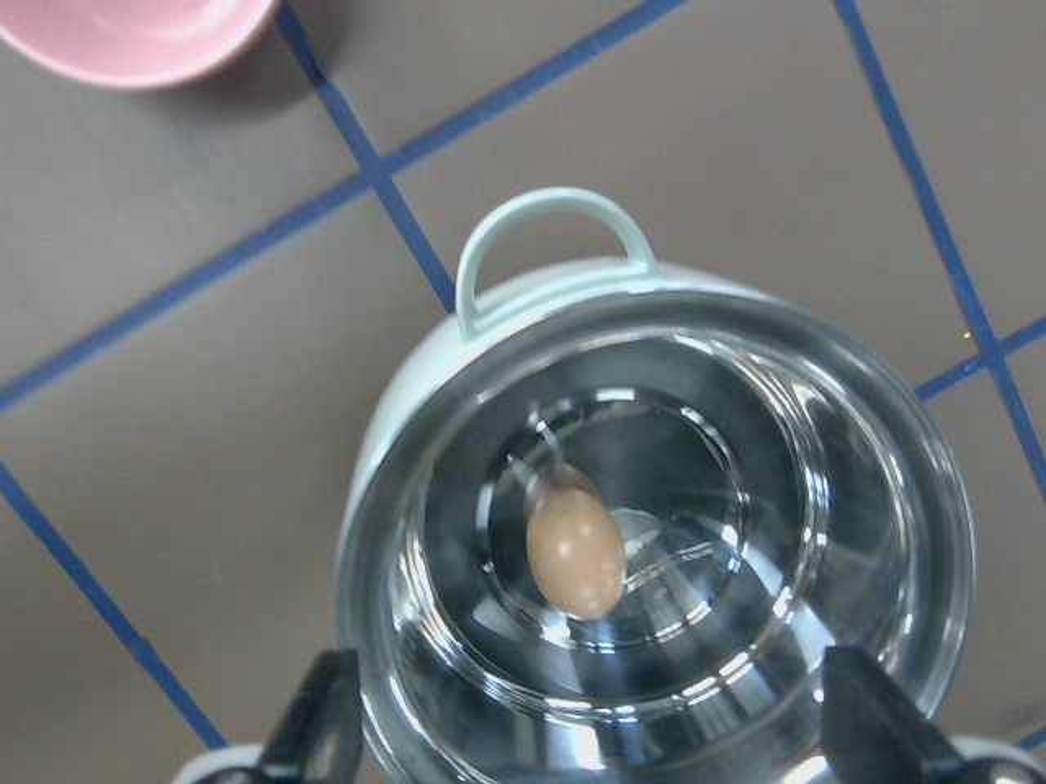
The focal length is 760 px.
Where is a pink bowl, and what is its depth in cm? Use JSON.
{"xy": [133, 44], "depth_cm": 32.4}
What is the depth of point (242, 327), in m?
0.371
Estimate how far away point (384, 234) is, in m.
0.369
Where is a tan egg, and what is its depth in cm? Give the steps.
Position in the image: (576, 547)
Edge pixels: (559, 489), (592, 617)
Size in the image = √((592 - 559)² + (617 - 489)²) = 132 px
Actual size ≈ 5.8 cm
Depth = focal length × actual size / size in the image = 760 × 5.8 / 132 = 33.4 cm
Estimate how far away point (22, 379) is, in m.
0.367
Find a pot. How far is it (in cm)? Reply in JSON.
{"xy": [778, 482], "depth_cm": 35.8}
